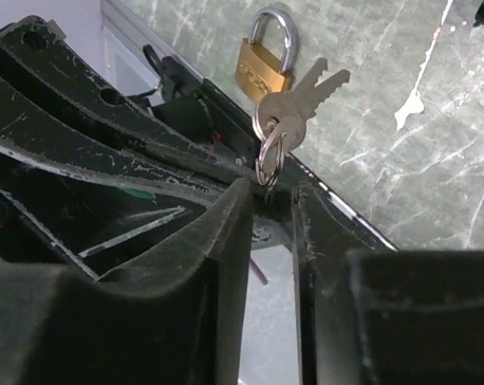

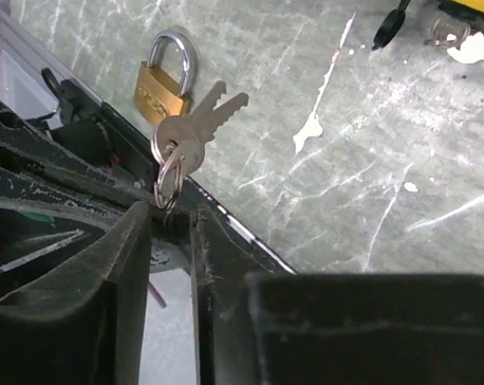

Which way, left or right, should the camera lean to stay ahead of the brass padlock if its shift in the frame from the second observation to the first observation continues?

right

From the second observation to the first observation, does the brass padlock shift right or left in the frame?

right

